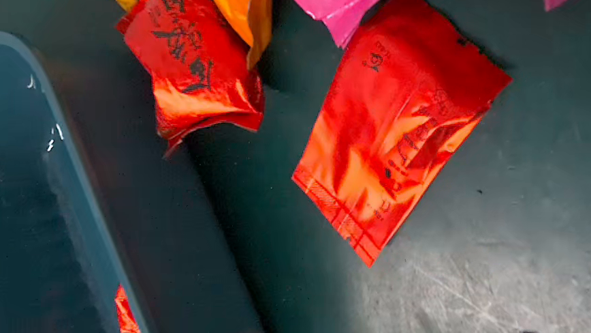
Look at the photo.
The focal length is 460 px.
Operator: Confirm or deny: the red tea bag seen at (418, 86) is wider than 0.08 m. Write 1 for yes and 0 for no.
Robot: 0
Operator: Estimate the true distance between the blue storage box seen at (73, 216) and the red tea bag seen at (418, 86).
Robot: 0.292 m
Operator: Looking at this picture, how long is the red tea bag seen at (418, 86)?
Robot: 0.096 m
